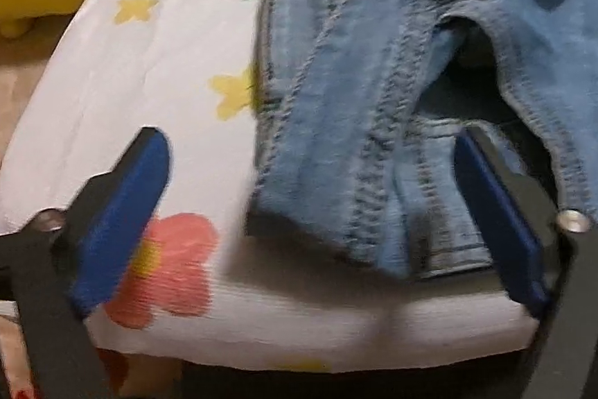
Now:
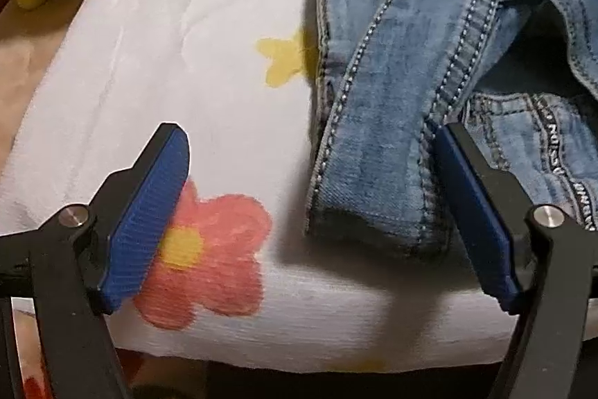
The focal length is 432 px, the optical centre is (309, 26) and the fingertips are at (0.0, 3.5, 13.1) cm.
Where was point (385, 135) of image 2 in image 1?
[322, 152]
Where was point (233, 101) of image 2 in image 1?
[187, 133]
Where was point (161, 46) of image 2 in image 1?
[125, 83]
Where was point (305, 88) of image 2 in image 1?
[251, 121]
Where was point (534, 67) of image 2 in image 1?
[471, 90]
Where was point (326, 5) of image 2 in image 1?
[269, 45]
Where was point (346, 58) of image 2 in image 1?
[287, 91]
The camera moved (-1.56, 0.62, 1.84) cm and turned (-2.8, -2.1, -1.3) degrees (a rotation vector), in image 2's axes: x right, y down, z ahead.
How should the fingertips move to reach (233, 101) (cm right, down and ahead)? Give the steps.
In image 1: (187, 133)
Lens distortion: too large to triangulate
Depth ≈ 14.0 cm
Right of the camera = (x − centre x) × depth / focal length = (233 − 309) × 14.0 / 432 = -2.5 cm
Down from the camera = (y − centre y) × depth / focal length = (101 − 26) × 14.0 / 432 = 2.4 cm
From the fingertips = (right, down, depth) − fingertips = (-2.5, 2.4, 14.0) − (0.0, 3.5, 13.1) = (-2.5, -1.1, 0.9) cm
Is that point where the fingertips would close? maybe
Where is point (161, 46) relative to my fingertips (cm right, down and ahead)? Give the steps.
In image 1: (125, 83)
Lens distortion: too large to triangulate
Depth ≈ 15.4 cm
Right of the camera ≈ -5.5 cm
Down from the camera ≈ 0.7 cm
From the fingertips = (right, down, depth) − fingertips = (-5.5, 0.7, 15.4) − (0.0, 3.5, 13.1) = (-5.5, -2.8, 2.3) cm
Is that point where the fingertips would close? no
